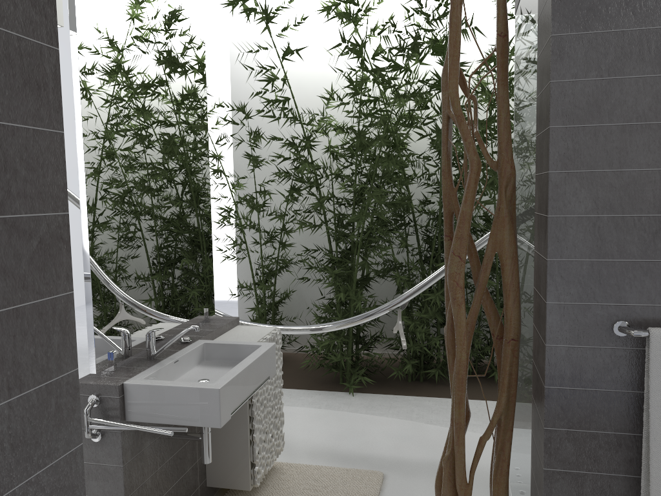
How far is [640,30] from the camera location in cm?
164

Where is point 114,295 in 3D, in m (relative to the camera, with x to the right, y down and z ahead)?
(-0.87, 0.19, 2.31)

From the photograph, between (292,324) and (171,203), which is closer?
(171,203)

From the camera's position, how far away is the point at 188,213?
2938mm

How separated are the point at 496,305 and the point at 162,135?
3.54 meters

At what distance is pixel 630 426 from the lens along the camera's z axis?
1744mm

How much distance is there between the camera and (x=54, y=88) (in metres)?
0.92

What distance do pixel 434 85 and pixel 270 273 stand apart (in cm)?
238

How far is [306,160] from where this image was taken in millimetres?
5170

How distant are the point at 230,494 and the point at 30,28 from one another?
103 inches

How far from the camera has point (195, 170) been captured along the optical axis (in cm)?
302

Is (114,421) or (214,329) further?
(214,329)

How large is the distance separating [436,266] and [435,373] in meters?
0.98

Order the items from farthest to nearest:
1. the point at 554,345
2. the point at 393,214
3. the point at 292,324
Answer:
the point at 292,324
the point at 393,214
the point at 554,345

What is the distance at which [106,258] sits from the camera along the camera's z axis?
226 centimetres

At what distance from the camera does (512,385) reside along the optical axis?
1.92 meters

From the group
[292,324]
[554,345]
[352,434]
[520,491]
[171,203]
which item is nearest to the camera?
[554,345]

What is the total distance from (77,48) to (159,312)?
1.19 metres

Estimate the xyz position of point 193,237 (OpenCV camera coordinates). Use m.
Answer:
(-0.72, -0.05, 3.00)

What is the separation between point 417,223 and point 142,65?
152 inches

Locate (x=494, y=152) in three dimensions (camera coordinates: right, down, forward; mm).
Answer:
(1444, -842, 5031)

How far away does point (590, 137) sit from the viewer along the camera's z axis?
169 cm

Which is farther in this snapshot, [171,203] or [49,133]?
[171,203]
